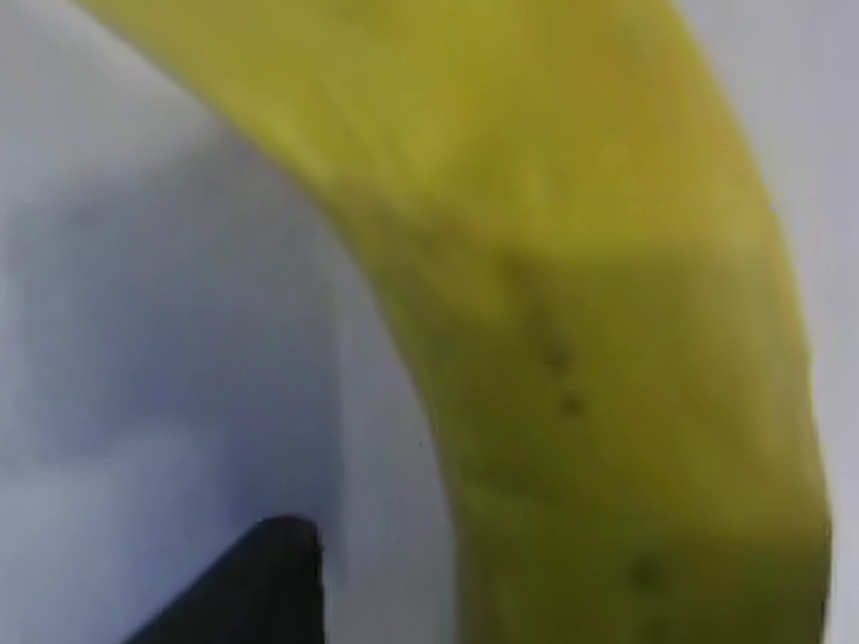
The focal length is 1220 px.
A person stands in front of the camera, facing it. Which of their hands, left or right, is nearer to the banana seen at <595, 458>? Left.
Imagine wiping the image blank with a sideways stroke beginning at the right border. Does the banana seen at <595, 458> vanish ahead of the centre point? Yes.
